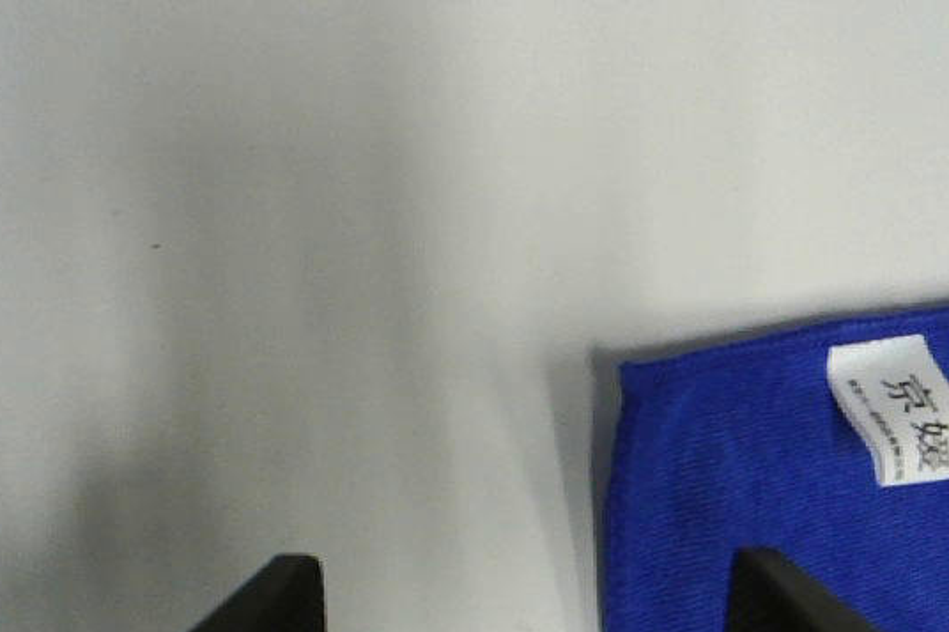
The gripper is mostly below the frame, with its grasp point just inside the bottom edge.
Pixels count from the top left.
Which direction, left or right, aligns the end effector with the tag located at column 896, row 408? Right
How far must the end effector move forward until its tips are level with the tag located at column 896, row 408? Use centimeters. ~7.1 cm
